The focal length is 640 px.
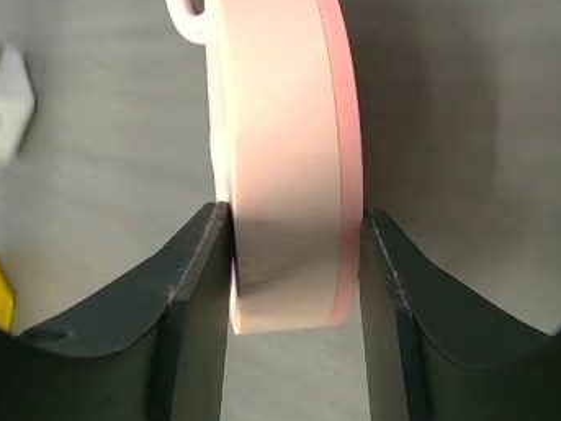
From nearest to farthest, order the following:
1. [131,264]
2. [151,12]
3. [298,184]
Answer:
[298,184] < [151,12] < [131,264]

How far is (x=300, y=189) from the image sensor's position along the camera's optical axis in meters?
0.130

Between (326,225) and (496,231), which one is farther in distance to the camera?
(496,231)

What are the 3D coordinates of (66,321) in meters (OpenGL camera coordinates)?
(-0.027, -0.014, -0.085)

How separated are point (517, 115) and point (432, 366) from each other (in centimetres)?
10.8

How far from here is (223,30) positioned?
5.22 inches

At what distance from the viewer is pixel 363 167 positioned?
0.202 metres

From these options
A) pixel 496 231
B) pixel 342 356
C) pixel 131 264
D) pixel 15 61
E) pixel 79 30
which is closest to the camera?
pixel 496 231

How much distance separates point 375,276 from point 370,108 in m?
0.087

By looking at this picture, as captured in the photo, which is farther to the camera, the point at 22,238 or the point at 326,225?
the point at 22,238

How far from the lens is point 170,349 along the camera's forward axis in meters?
0.087

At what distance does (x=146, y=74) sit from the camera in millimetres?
309

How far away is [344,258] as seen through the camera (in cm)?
13.8

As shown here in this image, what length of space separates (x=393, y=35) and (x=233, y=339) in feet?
0.446

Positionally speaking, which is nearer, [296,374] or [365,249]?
[365,249]

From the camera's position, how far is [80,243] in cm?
37.3

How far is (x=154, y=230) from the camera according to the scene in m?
0.307

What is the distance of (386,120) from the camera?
19.3 centimetres

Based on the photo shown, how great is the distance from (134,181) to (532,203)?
0.211 meters

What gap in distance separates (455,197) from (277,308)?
63 millimetres

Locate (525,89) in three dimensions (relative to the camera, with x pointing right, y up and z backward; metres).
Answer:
(0.062, 0.031, -0.158)

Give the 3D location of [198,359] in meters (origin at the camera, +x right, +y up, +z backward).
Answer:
(-0.013, -0.024, -0.107)

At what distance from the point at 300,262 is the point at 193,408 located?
42 mm
